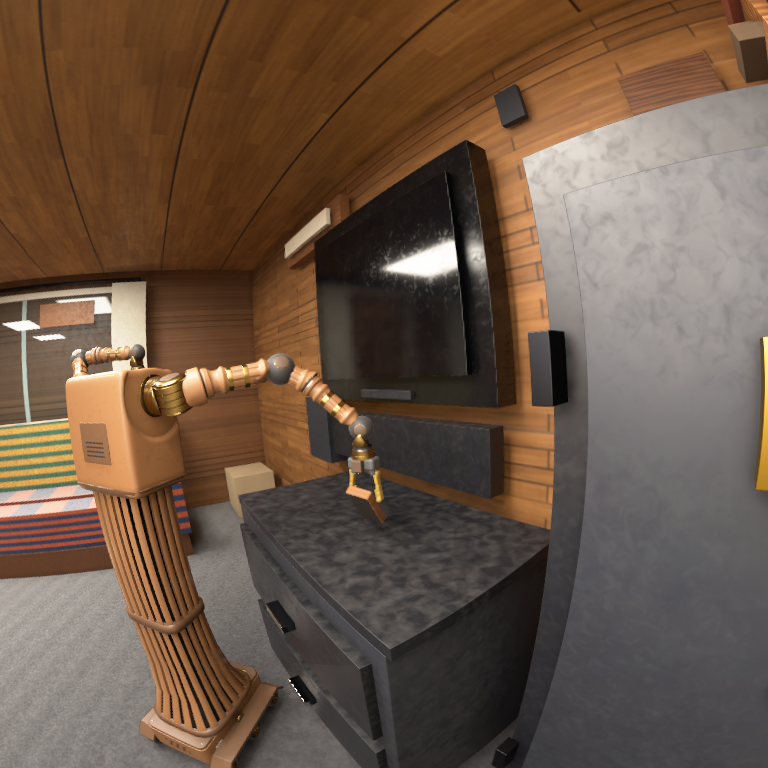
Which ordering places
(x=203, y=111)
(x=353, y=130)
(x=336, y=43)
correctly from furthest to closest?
1. (x=353, y=130)
2. (x=203, y=111)
3. (x=336, y=43)

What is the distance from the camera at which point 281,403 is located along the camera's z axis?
351.5cm

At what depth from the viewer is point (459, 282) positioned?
1239mm

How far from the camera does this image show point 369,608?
697mm

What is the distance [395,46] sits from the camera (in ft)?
3.347

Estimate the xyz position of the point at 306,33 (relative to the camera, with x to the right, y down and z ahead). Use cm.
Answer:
(-30.0, -135.6, 90.0)

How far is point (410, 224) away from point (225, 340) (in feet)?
10.602

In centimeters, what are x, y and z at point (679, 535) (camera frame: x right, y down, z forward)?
(42.4, 21.7, 36.1)

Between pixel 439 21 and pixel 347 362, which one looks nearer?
pixel 439 21

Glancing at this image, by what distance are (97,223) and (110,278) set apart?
4.486 feet

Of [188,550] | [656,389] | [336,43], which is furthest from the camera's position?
[188,550]

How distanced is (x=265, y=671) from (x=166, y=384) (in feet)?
5.063

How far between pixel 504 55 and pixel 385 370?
5.182ft

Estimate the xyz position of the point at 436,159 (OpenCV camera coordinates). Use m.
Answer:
(0.219, -0.938, 1.294)

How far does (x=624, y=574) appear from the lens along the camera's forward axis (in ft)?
1.408

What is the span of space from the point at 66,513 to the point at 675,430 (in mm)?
3469

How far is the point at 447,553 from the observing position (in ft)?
3.029

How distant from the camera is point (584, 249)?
1.522ft

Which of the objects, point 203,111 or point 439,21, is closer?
point 439,21

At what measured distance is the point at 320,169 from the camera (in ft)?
6.708

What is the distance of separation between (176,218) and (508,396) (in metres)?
2.746

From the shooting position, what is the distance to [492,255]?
3.943 ft
